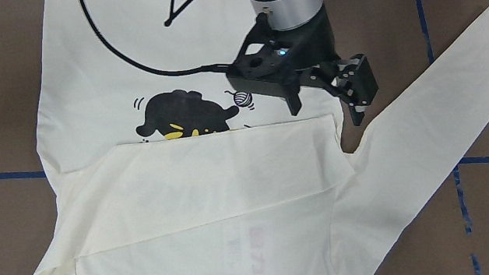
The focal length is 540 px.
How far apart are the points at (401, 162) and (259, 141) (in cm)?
22.7
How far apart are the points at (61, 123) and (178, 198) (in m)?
0.222
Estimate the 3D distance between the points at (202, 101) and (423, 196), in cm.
37.9
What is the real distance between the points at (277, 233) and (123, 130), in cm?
28.7
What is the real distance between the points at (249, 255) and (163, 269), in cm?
12.4
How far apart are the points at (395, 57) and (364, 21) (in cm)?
8.8
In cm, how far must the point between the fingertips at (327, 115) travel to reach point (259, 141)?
16.9
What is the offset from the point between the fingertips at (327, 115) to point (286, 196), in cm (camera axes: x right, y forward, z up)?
-4.5, 10.3, -12.6
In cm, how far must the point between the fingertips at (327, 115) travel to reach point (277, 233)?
20.2
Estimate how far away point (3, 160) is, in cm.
82.1
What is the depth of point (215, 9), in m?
0.955
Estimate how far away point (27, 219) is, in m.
0.787
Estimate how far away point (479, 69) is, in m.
0.927
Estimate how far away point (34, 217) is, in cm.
78.9
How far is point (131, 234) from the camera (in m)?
0.782
